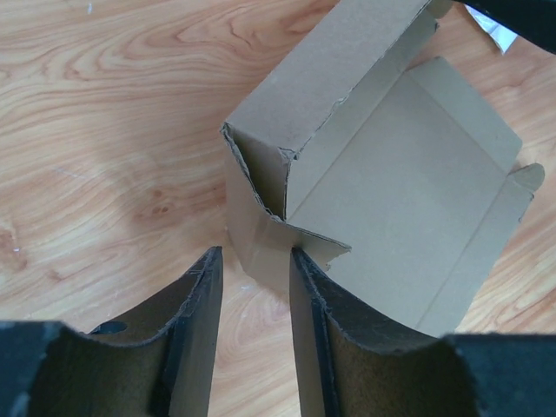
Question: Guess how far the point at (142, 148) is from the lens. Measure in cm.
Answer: 23.9 cm.

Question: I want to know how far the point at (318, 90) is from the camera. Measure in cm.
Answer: Looks like 13.1 cm.

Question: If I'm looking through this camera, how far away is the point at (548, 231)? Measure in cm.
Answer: 34.8 cm or so.

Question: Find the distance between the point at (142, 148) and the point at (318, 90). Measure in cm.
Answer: ~14.9 cm

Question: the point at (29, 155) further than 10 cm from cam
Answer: Yes

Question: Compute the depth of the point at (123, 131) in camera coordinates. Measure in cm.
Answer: About 23.7 cm from the camera.

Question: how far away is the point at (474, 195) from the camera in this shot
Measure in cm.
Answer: Looks like 32.2 cm.

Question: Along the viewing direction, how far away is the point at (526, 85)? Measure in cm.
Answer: Close to 35.9 cm.

